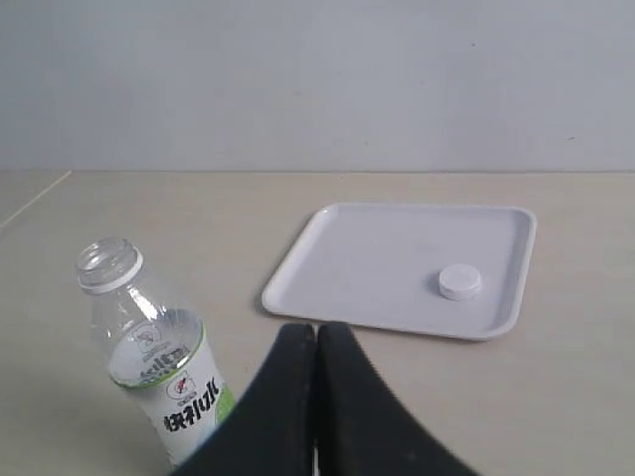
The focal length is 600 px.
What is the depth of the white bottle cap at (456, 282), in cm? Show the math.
Actual size ≈ 3.9 cm
Edge pixels: (438, 282), (481, 282)
Size in the image = 481 − 438 = 43 px
Depth = focal length × actual size ÷ size in the image = 600 × 3.9 ÷ 43 = 54.4 cm
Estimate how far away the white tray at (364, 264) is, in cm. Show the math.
Actual size ≈ 25.7 cm
Edge pixels: (291, 249), (526, 277)
Size in the image = √((526 − 291)² + (277 − 249)²) = 237 px
Depth = focal length × actual size ÷ size in the image = 600 × 25.7 ÷ 237 = 65.1 cm
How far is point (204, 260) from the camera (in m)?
0.729
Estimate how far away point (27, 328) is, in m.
0.699
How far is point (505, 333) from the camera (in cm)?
52.4
